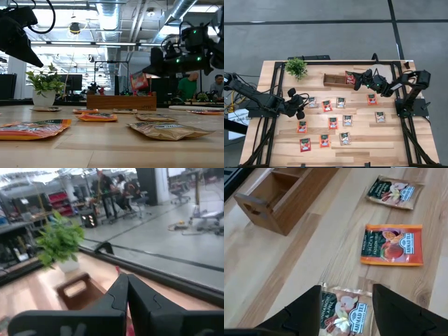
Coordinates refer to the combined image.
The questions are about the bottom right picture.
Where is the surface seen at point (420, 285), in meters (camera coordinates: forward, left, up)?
(0.215, -0.096, -0.039)

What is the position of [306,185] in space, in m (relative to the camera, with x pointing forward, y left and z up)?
(0.304, 0.046, 0.106)

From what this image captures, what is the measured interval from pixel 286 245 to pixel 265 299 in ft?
0.285

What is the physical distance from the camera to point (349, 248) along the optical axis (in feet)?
0.857

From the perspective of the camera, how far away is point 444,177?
0.999ft

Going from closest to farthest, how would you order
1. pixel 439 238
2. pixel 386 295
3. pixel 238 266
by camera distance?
pixel 386 295, pixel 439 238, pixel 238 266

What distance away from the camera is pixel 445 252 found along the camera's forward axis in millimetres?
232

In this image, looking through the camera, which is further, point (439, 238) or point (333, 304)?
point (439, 238)

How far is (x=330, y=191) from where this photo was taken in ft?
1.108

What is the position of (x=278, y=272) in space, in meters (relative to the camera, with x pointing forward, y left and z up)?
(0.261, 0.081, -0.029)

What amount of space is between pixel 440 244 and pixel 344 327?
15.8cm

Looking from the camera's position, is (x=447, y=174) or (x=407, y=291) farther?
(x=447, y=174)

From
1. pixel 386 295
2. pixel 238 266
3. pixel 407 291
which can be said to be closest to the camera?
pixel 386 295

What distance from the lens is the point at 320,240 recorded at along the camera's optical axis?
0.915 ft

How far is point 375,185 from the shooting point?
31.7 cm

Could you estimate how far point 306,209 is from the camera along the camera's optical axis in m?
0.321

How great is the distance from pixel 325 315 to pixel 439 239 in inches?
6.74

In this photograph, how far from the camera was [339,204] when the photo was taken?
31.4cm

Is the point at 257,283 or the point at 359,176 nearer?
the point at 257,283

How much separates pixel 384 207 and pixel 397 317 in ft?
0.800

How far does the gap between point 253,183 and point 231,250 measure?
17.5cm

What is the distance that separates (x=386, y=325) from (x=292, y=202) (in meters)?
0.246

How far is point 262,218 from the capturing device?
28.7 centimetres
